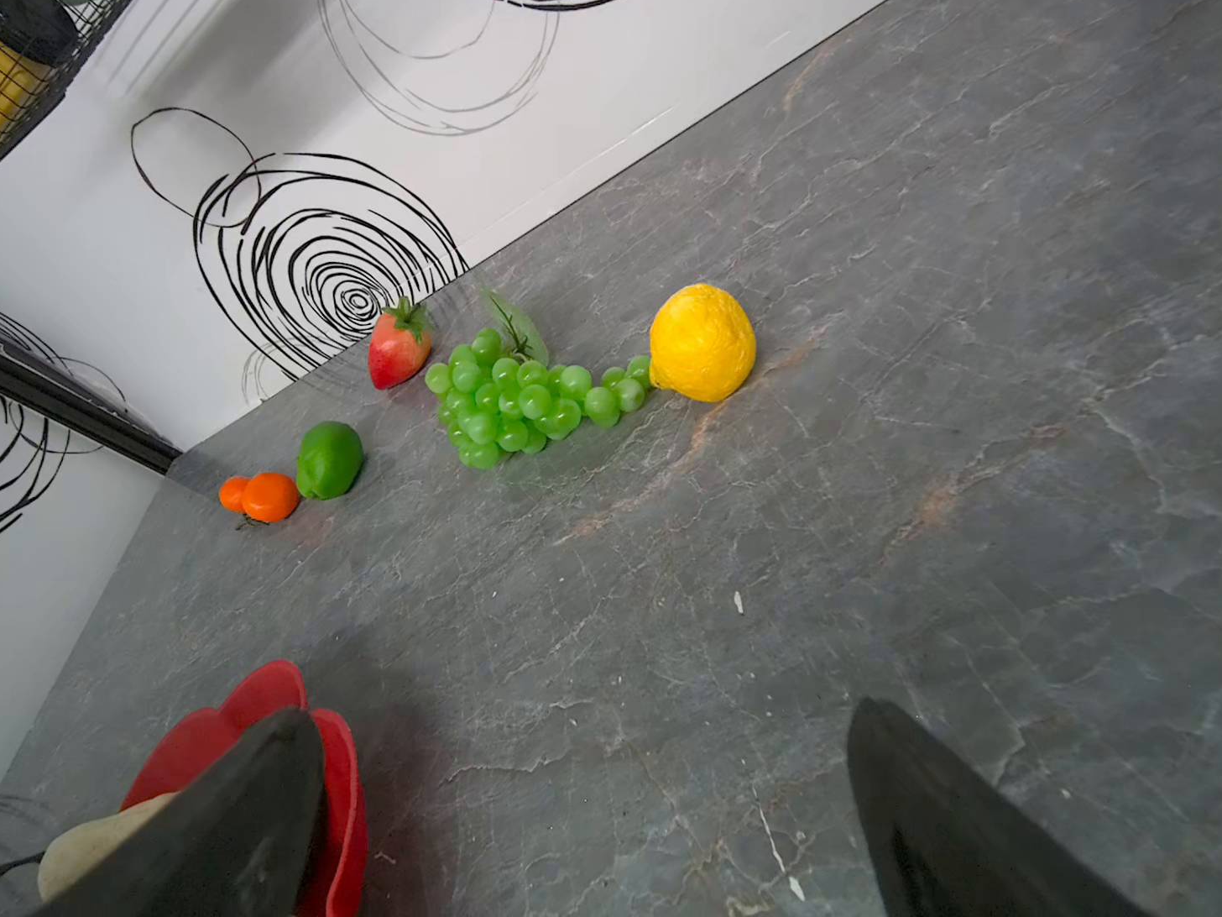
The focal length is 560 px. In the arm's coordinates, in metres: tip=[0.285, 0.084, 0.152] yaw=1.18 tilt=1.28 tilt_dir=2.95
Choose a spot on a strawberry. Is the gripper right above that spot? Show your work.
Strawberry: at (401, 341)
Where the gripper would land: (822, 847)
Error right in the image ≈ -0.245 m
Error up in the image ≈ 0.351 m
Image right, in the arm's axes = (cos(yaw), sin(yaw)) = (cos(1.18), sin(1.18)) = (0.381, 0.925)
Image up, in the arm's axes = (-sin(yaw), cos(yaw)) = (-0.925, 0.381)
Move = error right · image right + error up · image up = -0.245 · (0.381, 0.925) + 0.351 · (-0.925, 0.381) = (-0.418, -0.093) m
Goal = tip + move = (0.285, 0.084) + (-0.418, -0.093) = (-0.133, -0.009) m
Distance to move = √((-0.418)² + (-0.093)²) = 0.428 m
Lined up (within 0.02 m)? 0.428 ≥ 0.02, so no
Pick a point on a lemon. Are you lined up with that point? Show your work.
Lemon: at (703, 341)
Where the gripper would land: (822, 847)
Error right in the image ≈ 0.011 m (measured parallel to the ground, though from here the point appears left of the landing spot)
Error up in the image ≈ 0.182 m
Image right, in the arm's axes = (cos(yaw), sin(yaw)) = (cos(1.18), sin(1.18)) = (0.381, 0.925)
Image up, in the arm's axes = (-sin(yaw), cos(yaw)) = (-0.925, 0.381)
Move = error right · image right + error up · image up = 0.011 · (0.381, 0.925) + 0.182 · (-0.925, 0.381) = (-0.164, 0.080) m
Goal = tip + move = (0.285, 0.084) + (-0.164, 0.080) = (0.121, 0.164) m
Distance to move = √((-0.164)² + 0.080²) = 0.182 m
Lined up (within 0.02 m)? 0.182 ≥ 0.02, so no
